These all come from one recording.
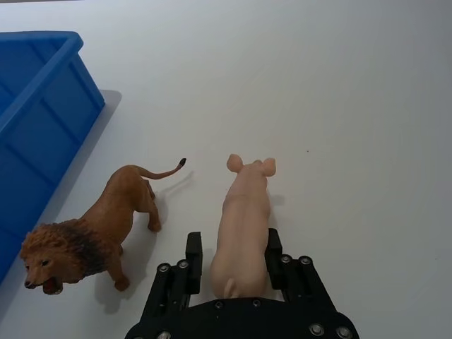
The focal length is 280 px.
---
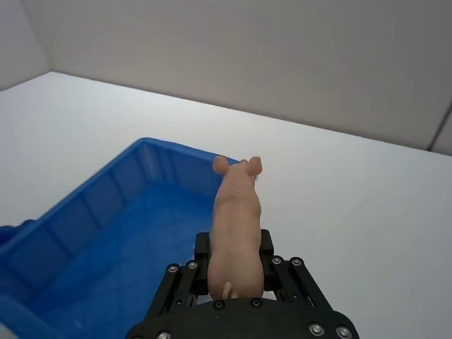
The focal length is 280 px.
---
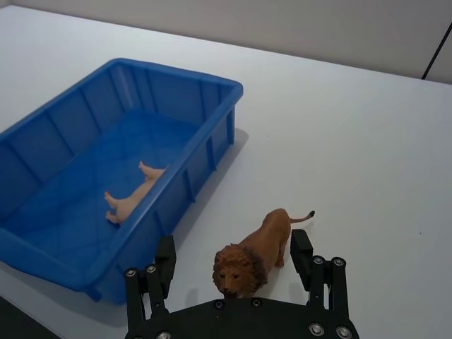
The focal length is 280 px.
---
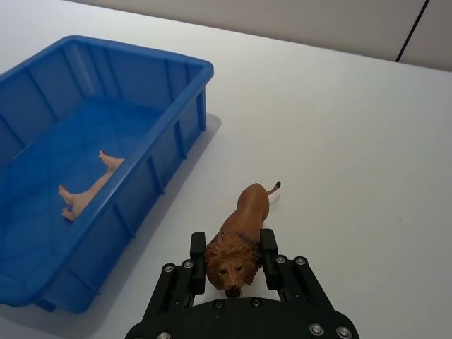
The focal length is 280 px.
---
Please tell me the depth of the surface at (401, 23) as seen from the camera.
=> roughly 0.392 metres
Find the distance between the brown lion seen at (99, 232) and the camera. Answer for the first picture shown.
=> roughly 0.150 metres
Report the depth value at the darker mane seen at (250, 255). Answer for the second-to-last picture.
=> roughly 0.173 metres
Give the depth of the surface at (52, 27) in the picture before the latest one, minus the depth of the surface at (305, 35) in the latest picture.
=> 0.160 metres
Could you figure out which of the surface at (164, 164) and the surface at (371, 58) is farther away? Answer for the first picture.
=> the surface at (371, 58)
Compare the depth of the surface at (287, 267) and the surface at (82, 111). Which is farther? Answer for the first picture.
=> the surface at (82, 111)
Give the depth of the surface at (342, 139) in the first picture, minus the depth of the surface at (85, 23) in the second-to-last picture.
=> -0.393 metres
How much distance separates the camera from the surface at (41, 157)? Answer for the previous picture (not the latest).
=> roughly 0.287 metres
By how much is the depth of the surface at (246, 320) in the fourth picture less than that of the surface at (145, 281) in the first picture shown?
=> 0.081 metres
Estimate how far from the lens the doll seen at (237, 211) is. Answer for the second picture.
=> roughly 0.160 metres
